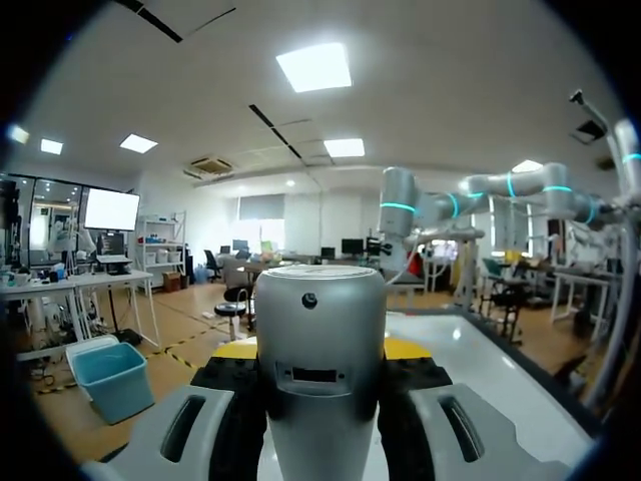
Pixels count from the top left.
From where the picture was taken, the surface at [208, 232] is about 5.0 m away.
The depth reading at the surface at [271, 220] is 5.3 m.
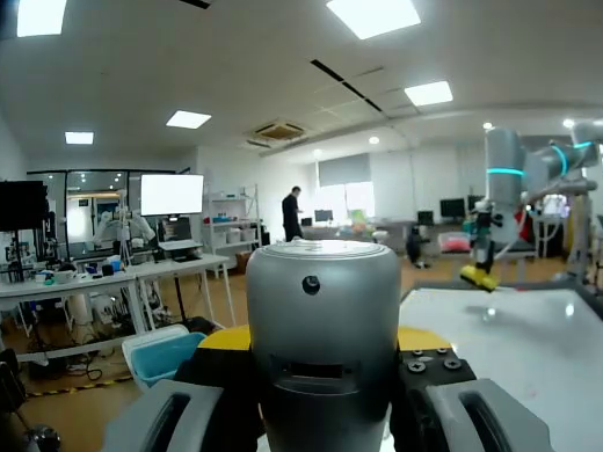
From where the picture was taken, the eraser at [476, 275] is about 0.5 m away.
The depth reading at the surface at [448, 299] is 0.6 m.
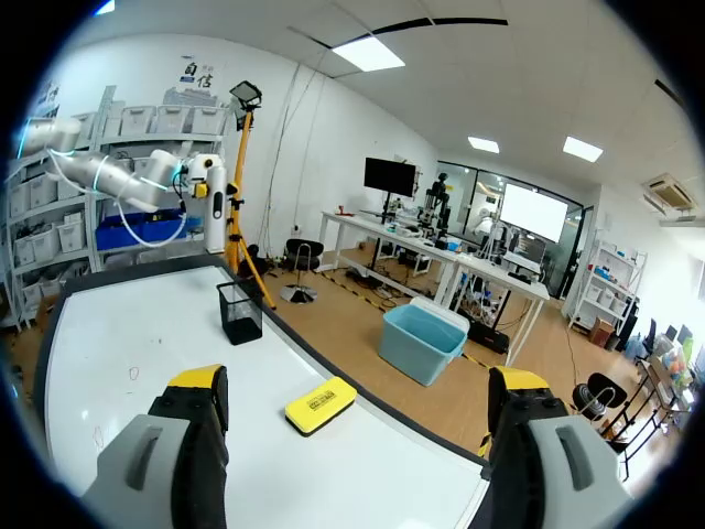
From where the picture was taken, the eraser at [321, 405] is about 0.3 m away.
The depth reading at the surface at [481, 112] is 2.4 m.
